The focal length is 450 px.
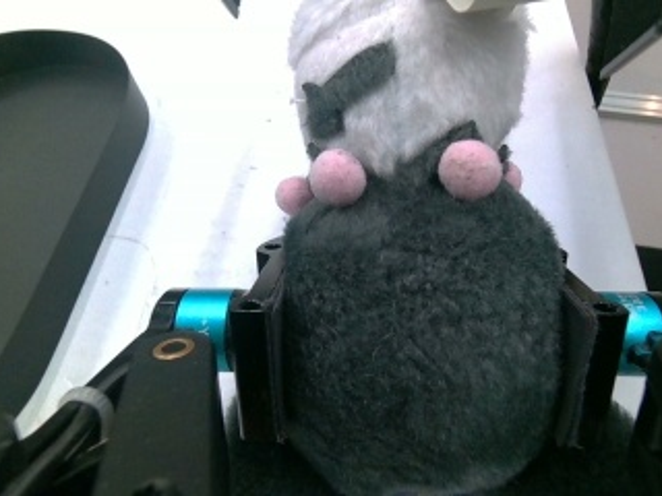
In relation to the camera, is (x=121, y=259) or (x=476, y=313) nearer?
(x=476, y=313)

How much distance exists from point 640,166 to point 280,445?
4.655 feet

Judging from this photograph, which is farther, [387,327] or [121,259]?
[121,259]

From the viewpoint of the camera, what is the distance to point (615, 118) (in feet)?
4.15

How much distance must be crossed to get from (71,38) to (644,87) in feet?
4.98

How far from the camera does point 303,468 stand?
2.75 inches

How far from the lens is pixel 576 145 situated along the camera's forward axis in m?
0.28

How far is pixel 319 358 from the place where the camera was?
63 mm

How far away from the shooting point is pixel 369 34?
6.8 centimetres

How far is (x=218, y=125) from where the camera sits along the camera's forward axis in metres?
0.31

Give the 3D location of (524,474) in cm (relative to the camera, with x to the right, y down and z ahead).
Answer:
(2.9, 3.4, 6.5)

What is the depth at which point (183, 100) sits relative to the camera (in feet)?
1.06

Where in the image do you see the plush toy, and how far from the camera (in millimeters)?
(410, 311), 60 millimeters

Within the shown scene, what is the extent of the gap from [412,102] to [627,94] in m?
1.56

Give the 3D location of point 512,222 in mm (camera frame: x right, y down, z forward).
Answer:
(26, -4, 63)

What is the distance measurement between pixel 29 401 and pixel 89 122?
18.5cm

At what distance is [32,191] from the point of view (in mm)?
287
